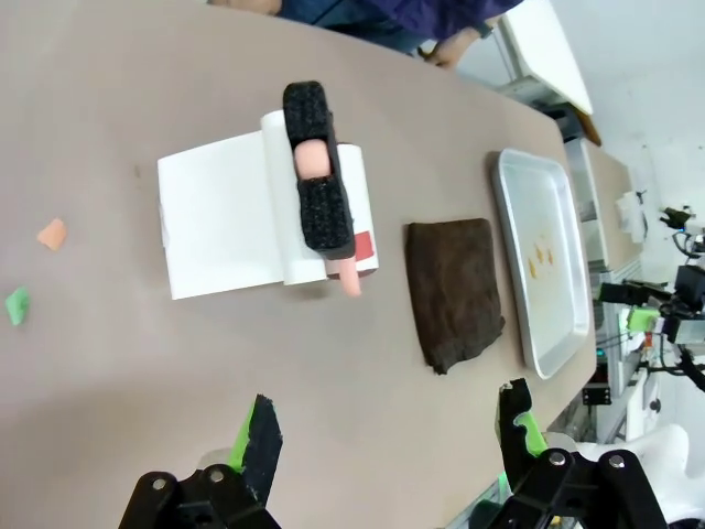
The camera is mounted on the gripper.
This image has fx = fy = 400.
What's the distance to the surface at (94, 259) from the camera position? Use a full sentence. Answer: The picture puts the surface at (94, 259) at a depth of 9.0 inches.
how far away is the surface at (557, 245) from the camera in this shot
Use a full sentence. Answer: Measured from the camera, the surface at (557, 245) is 27.9 inches away.
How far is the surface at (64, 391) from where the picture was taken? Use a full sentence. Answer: The range from the camera to the surface at (64, 391) is 8.0 inches.
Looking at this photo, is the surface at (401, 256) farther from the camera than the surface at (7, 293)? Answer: yes
